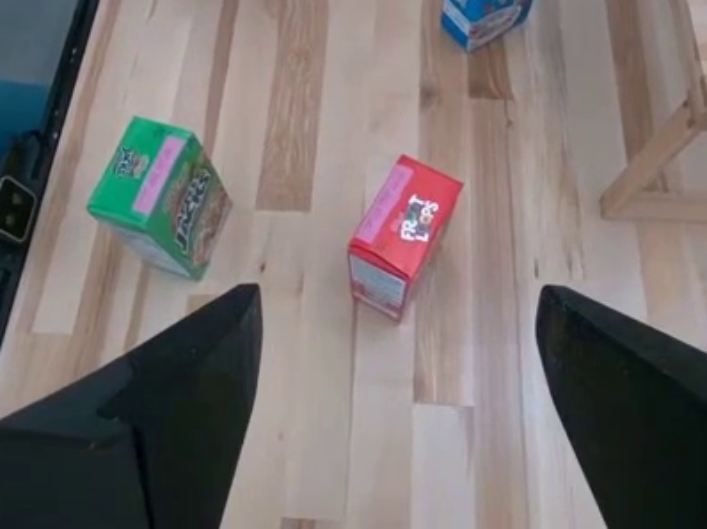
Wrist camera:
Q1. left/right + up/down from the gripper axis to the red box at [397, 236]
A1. Right by 1.7 cm / down by 7.6 cm.

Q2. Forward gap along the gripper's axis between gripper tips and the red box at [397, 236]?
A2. About 21.6 cm.

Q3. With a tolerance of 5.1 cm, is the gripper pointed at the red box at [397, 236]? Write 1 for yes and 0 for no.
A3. 0

